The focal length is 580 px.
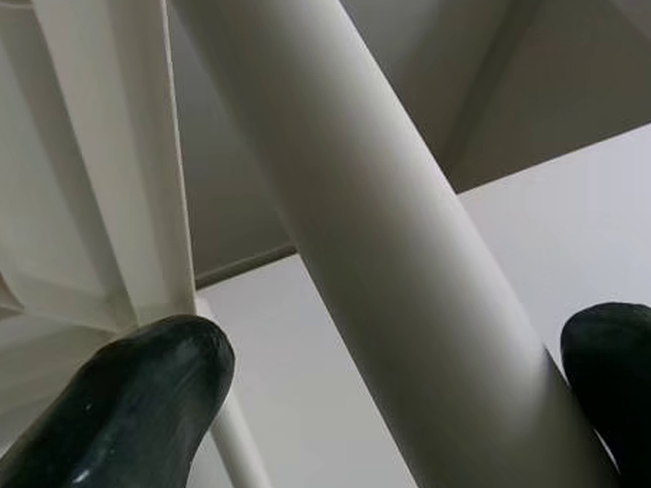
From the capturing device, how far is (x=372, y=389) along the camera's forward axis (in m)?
0.084

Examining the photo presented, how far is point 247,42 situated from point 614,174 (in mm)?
857

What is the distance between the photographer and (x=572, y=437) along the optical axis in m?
0.075

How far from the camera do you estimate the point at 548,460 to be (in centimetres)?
7.3

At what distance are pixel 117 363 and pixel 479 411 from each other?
0.047 meters

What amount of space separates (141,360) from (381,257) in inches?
1.35

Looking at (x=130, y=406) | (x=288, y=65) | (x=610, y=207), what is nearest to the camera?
(x=130, y=406)

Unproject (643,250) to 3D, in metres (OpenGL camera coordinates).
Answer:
(0.439, -0.009, -0.786)

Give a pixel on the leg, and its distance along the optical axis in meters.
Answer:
[374, 264], 0.081 meters

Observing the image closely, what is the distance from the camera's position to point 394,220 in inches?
3.21

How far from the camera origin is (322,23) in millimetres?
94

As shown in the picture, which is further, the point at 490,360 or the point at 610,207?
the point at 610,207

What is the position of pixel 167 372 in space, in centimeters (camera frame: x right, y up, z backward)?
(-2.1, -1.7, -7.6)

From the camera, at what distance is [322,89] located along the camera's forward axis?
3.51 inches

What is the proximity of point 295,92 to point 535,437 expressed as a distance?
0.198 ft

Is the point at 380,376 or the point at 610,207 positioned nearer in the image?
the point at 380,376

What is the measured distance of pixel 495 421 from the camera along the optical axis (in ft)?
0.245

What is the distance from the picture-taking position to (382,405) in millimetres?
83
